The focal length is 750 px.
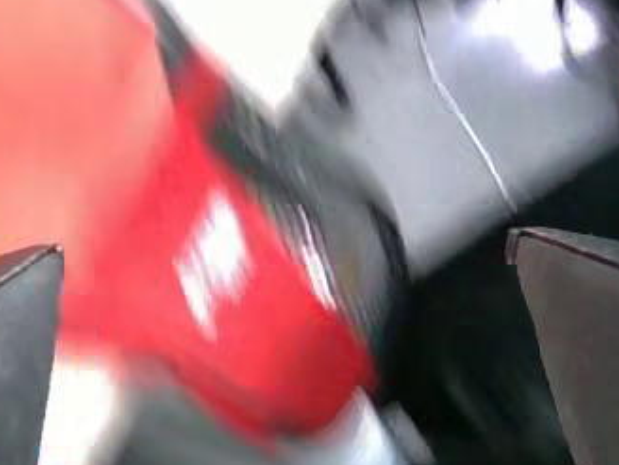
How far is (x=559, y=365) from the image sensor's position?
0.336ft

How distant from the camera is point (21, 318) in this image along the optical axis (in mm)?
85

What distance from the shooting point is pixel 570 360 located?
0.325 feet

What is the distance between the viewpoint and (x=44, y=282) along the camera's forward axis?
0.095 meters

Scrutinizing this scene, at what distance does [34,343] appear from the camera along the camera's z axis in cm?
8.9

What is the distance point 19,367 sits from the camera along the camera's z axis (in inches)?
3.24

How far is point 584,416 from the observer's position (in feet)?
0.314

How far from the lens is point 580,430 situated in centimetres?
9.7
